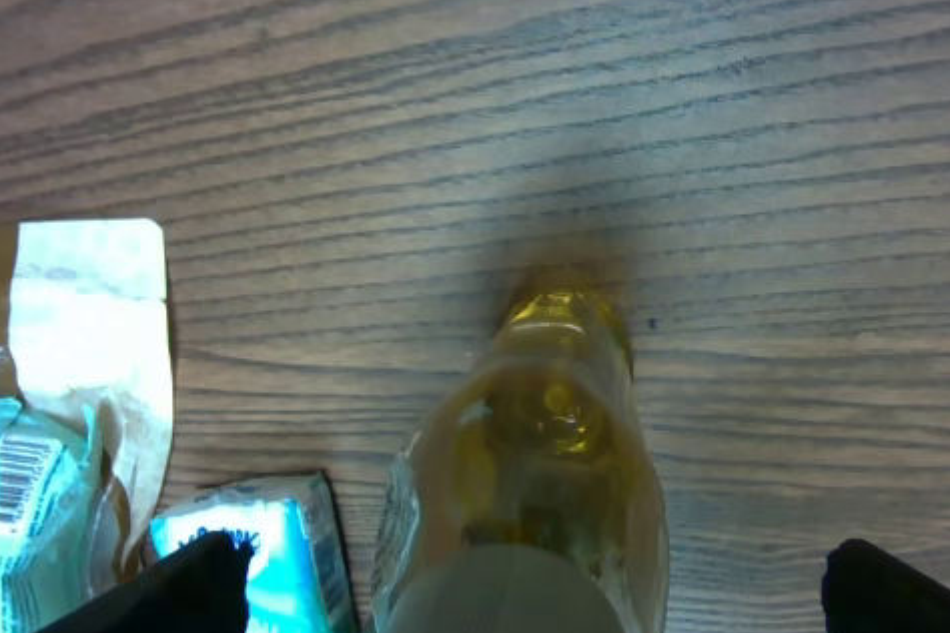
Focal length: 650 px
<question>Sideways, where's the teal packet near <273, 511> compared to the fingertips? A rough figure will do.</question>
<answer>0.09 m to the left.</answer>
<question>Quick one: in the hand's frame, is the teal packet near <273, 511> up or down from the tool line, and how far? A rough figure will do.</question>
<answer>0.07 m down.</answer>
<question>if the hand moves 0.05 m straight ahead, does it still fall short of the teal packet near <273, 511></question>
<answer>Yes.</answer>
